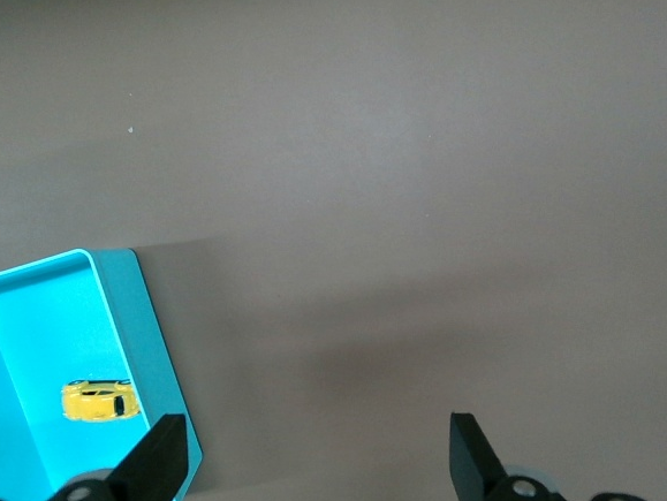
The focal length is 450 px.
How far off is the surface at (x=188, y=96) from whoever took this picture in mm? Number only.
546
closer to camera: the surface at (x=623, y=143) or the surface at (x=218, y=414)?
surface at (x=623, y=143)
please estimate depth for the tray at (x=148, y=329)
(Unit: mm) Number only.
550
